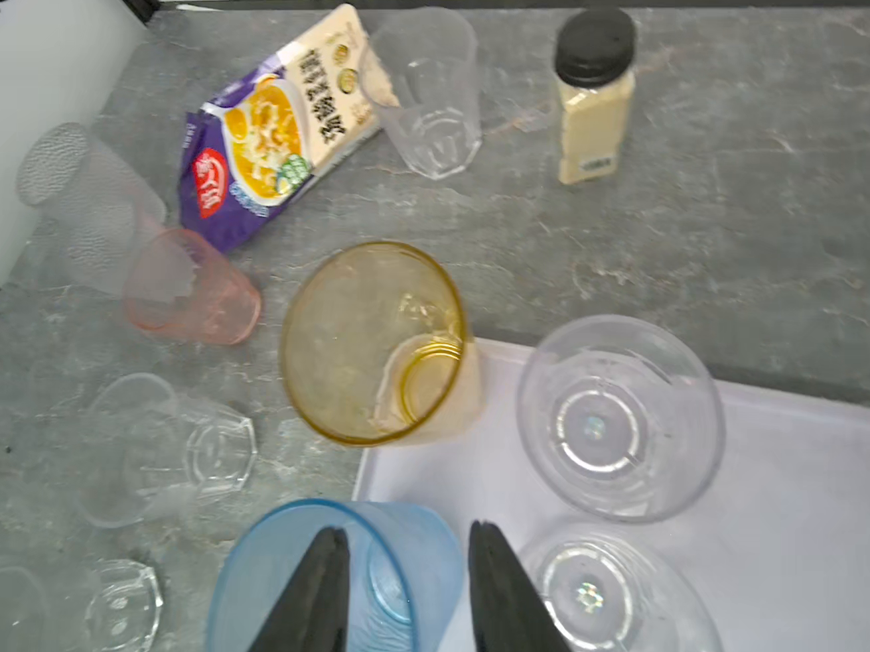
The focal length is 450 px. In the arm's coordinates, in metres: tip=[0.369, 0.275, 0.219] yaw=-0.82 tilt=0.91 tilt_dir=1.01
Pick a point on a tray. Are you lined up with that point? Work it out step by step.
Tray: pixel (865, 545)
Spot straight below the gripper: (507, 509)
Offset right in the picture ~ 0.174 m
Offset up in the picture ~ -0.015 m
Picture right, in the arm's axes = (cos(yaw), sin(yaw)) = (cos(-0.82), sin(-0.82)) = (0.682, -0.731)
Picture up, in the arm's axes = (-sin(yaw), cos(yaw)) = (0.731, 0.682)
Move = offset right * picture right + offset up * picture up = 0.174 * (0.682, -0.731) + (-0.015) * (0.731, 0.682) = (0.108, -0.137) m
New position = tip + move = (0.369, 0.275) + (0.108, -0.137) = (0.477, 0.138) m
Length of the move = sqrt(0.108**2 + (-0.137)**2) = 0.174 m
Lined up (within 0.02 m)? 0.174 >= 0.02, so no
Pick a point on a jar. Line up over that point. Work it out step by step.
Jar: pixel (599, 34)
Spot straight below the gripper: (507, 509)
Offset right in the picture ~ 0.082 m
Offset up in the picture ~ 0.226 m
Picture right, in the arm's axes = (cos(yaw), sin(yaw)) = (cos(-0.82), sin(-0.82)) = (0.682, -0.731)
Picture up, in the arm's axes = (-sin(yaw), cos(yaw)) = (0.731, 0.682)
Move = offset right * picture right + offset up * picture up = 0.082 * (0.682, -0.731) + 0.226 * (0.731, 0.682) = (0.221, 0.094) m
New position = tip + move = (0.369, 0.275) + (0.221, 0.094) = (0.590, 0.369) m
Length of the move = sqrt(0.221**2 + 0.094**2) = 0.240 m
Already lined up (within 0.02 m)? 0.240 >= 0.02, so no
